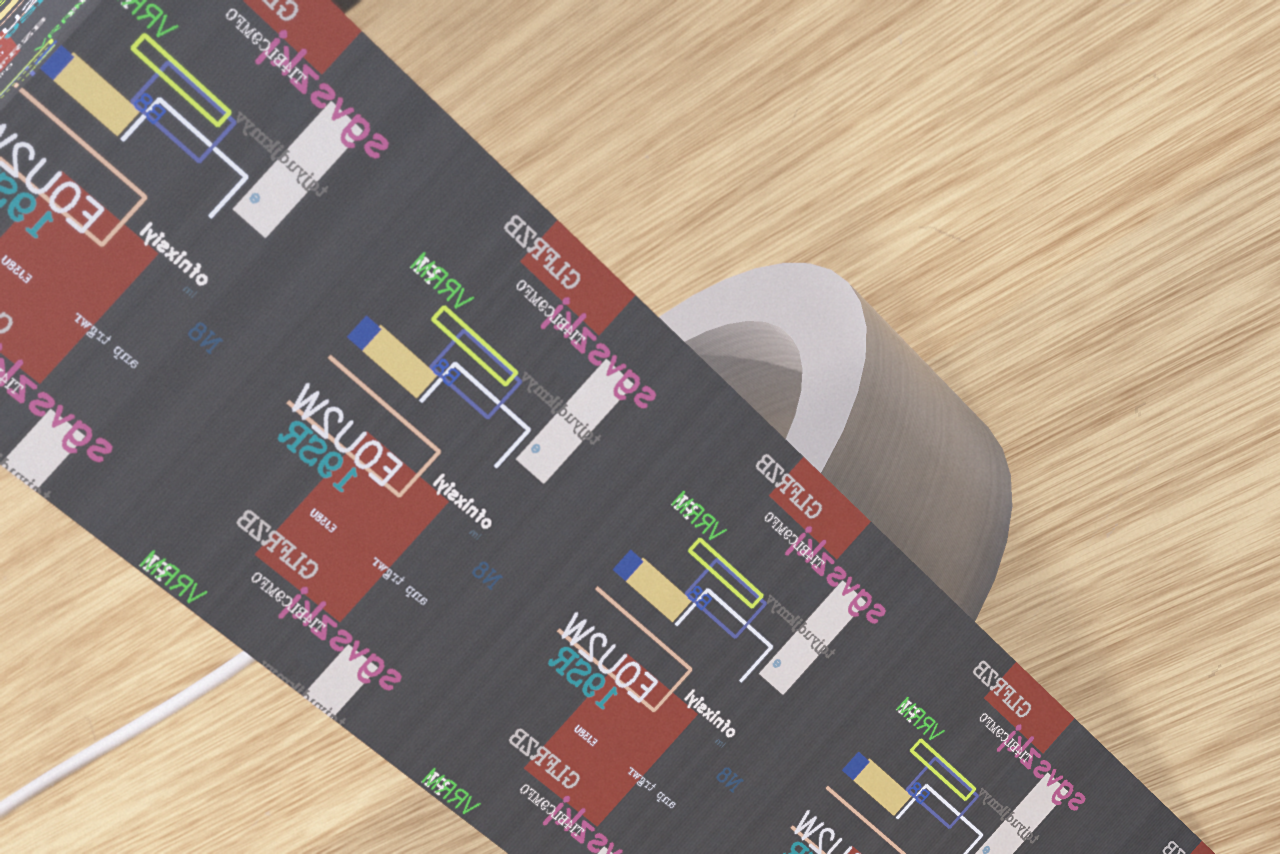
Q: Between pixel (x=850, y=793) and pixel (x=793, y=8), which is further from where the shot was taken? Use a full sentence.
A: Comparing pixel (x=793, y=8) with pixel (x=850, y=793), the object at greater depth is pixel (x=793, y=8).
Q: What distance is pixel (x=613, y=564) from the camera at? Use a full sentence.
A: Pixel (x=613, y=564) sits 0.302 m from the camera.
Q: How long would a straight line from pixel (x=1021, y=801) to pixel (x=858, y=375) be? Use a full sentence.
A: The distance from pixel (x=1021, y=801) to pixel (x=858, y=375) is 0.111 m.
Q: Estimate the true distance between pixel (x=322, y=719) and pixel (x=850, y=793). Use a full sentence.
A: The straight-line distance between pixel (x=322, y=719) and pixel (x=850, y=793) is 0.297 m.
